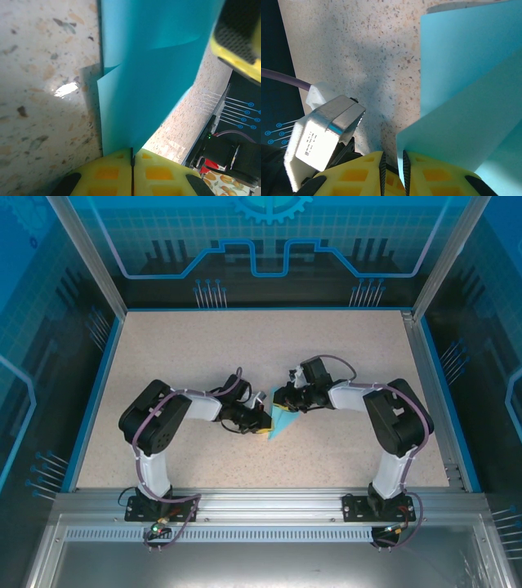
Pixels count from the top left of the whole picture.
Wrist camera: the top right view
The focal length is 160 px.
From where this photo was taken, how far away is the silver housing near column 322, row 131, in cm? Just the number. 9.6
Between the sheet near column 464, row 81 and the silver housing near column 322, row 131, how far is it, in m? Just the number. 0.088
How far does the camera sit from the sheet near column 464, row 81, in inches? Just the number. 3.4
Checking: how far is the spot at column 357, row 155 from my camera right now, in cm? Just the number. 15.9
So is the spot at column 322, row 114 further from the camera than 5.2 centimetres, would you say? yes
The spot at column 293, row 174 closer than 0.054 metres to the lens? no
